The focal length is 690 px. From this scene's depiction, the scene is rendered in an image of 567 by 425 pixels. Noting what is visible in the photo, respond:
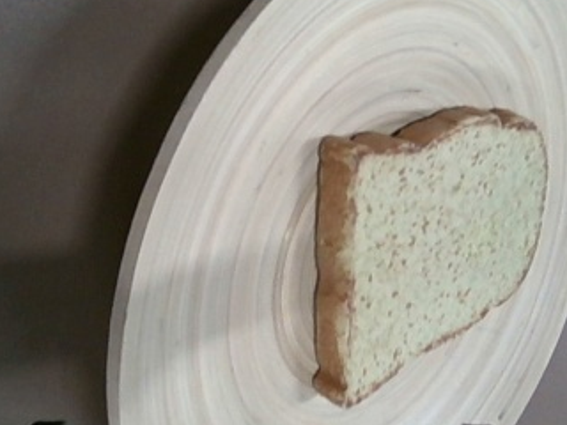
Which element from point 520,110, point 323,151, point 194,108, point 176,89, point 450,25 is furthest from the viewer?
point 520,110

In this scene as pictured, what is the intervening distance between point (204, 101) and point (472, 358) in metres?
0.250

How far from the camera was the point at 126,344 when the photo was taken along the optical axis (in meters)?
0.197

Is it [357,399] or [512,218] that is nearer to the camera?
[357,399]

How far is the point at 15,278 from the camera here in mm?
212

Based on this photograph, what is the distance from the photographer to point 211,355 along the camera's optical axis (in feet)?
0.807

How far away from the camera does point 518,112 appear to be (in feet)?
1.110

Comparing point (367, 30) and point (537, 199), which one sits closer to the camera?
point (367, 30)

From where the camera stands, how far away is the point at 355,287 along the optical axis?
28.0 cm

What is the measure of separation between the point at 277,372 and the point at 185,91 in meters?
0.122

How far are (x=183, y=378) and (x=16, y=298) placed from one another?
0.060m

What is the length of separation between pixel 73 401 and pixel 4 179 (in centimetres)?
8.5

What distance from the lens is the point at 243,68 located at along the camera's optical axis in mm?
199

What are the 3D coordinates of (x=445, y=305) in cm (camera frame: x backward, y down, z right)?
(-32.8, 4.5, 7.8)

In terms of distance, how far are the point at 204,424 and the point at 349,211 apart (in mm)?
95

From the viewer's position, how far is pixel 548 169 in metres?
0.361

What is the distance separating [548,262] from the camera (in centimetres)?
38.5

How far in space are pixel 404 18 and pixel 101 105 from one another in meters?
0.122

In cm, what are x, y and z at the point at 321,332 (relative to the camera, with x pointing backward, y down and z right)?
(-29.3, 5.1, 1.6)

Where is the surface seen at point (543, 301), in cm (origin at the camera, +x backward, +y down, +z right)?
(-39.1, 5.2, 15.0)

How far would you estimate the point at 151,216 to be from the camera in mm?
189

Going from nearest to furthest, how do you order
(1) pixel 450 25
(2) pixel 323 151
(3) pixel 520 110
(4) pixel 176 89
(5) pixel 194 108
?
(5) pixel 194 108 → (4) pixel 176 89 → (2) pixel 323 151 → (1) pixel 450 25 → (3) pixel 520 110

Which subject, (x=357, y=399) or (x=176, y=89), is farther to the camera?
(x=357, y=399)
